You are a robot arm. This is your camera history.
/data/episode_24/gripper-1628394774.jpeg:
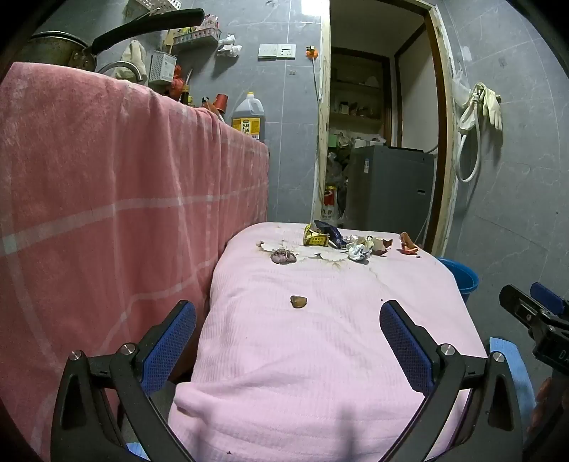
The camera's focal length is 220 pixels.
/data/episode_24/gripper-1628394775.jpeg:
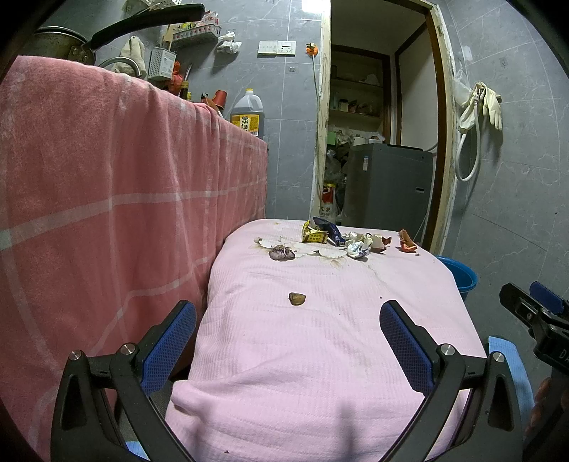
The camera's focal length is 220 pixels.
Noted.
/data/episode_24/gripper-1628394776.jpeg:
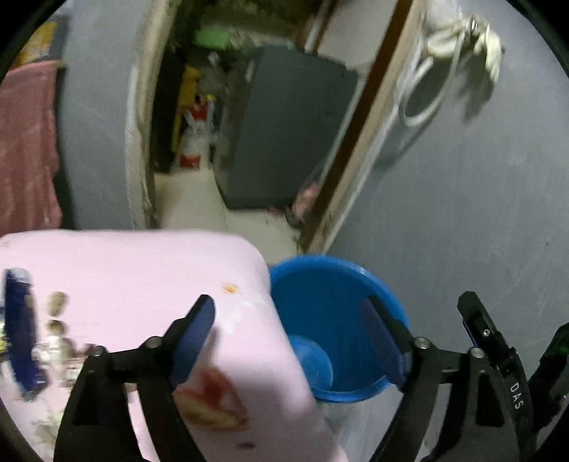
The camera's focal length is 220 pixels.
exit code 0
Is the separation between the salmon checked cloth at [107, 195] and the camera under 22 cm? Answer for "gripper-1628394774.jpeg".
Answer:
yes
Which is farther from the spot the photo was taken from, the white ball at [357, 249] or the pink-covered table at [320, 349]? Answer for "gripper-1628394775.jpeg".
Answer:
Comparing the white ball at [357, 249] with the pink-covered table at [320, 349], the object at greater depth is the white ball.
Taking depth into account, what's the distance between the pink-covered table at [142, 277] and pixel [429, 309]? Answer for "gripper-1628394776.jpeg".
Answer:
The segment joining the pink-covered table at [142, 277] and pixel [429, 309] has a length of 75.8 cm.
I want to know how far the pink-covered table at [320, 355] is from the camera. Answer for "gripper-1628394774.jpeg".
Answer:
The camera is separated from the pink-covered table at [320, 355] by 19.1 cm.
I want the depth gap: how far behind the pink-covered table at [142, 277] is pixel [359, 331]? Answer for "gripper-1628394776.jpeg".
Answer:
Seen from the camera, pixel [359, 331] lies further off than the pink-covered table at [142, 277] by about 24.9 cm.
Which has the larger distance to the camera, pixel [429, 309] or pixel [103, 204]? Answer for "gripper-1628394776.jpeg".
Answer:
Of pixel [429, 309] and pixel [103, 204], the camera is farther from pixel [429, 309].
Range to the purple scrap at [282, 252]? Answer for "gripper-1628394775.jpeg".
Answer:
The purple scrap at [282, 252] has a depth from the camera of 35.6 cm.
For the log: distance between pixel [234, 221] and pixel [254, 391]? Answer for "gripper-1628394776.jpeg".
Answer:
The distance from pixel [234, 221] to pixel [254, 391] is 100.1 cm.
